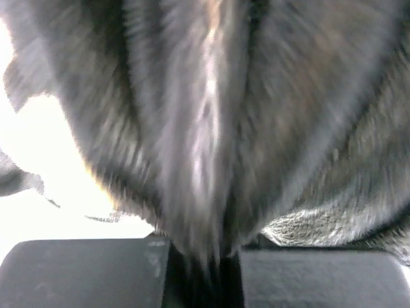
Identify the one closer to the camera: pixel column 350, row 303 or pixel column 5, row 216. Pixel column 350, row 303.
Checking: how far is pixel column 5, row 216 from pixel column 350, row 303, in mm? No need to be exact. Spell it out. Two hundred forty-five millimetres.
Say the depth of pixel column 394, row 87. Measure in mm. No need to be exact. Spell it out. Eighty-five millimetres.
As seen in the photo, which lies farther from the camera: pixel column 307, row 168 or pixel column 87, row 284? Pixel column 307, row 168.
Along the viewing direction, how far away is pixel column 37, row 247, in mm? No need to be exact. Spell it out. Thirty-four millimetres.
